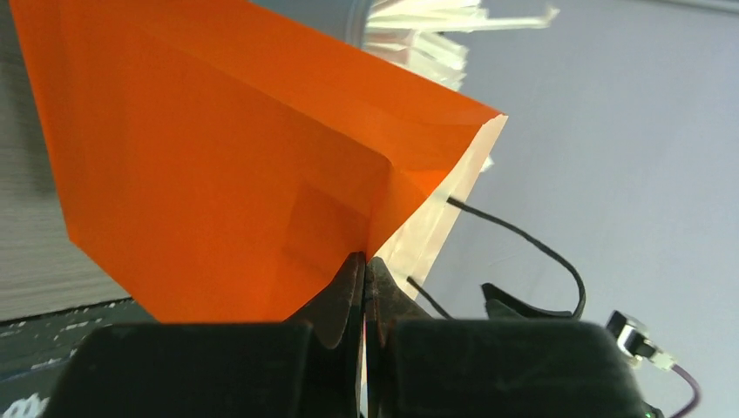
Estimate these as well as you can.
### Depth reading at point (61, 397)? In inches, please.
1.2 inches

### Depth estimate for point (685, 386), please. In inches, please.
26.2 inches

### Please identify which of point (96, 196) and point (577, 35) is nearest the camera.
point (96, 196)

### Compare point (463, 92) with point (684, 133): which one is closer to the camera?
point (684, 133)

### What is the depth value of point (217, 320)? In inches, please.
8.5 inches

